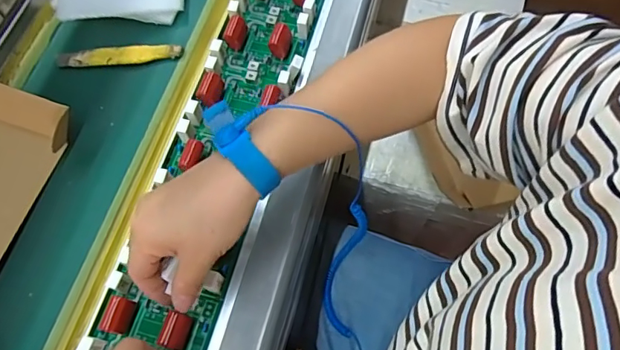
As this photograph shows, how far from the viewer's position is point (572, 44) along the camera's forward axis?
0.289 meters

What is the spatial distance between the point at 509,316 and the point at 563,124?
115 mm

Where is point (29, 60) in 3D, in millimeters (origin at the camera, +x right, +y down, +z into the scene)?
(-293, -119, 495)

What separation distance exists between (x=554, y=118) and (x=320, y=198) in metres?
0.320

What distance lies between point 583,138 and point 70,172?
0.417m

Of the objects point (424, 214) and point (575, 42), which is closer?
point (575, 42)

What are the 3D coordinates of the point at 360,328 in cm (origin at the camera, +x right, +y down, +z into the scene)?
(5.5, 16.7, 51.6)

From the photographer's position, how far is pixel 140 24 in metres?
0.497

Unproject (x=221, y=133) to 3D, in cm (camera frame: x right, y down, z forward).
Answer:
(-5.8, -2.7, 31.0)

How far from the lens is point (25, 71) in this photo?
0.492 m

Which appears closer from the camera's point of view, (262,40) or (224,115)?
(224,115)

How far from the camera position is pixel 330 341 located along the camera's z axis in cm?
53.5

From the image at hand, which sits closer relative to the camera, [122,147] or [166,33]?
[122,147]

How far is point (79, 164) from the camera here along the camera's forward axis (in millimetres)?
446

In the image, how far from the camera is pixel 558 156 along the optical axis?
276mm

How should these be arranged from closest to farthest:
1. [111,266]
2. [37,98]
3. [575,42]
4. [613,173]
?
[613,173]
[575,42]
[111,266]
[37,98]

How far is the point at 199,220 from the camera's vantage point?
0.987 ft

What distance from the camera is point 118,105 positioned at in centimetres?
46.5

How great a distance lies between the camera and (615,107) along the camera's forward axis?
0.242 m

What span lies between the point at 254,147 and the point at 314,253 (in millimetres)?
290

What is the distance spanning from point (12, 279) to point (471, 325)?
0.368 meters

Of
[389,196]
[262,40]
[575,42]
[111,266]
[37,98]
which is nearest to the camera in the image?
[575,42]

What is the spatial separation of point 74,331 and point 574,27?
0.421m
